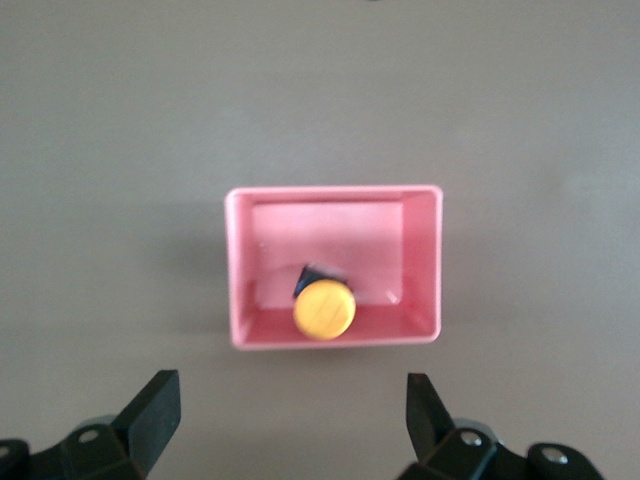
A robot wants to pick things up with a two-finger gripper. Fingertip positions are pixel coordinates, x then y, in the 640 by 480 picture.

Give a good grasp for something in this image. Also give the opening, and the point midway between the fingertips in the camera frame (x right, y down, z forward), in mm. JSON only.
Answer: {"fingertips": [[288, 206], [291, 177]], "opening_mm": 21, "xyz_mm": [-24, -36, 284]}

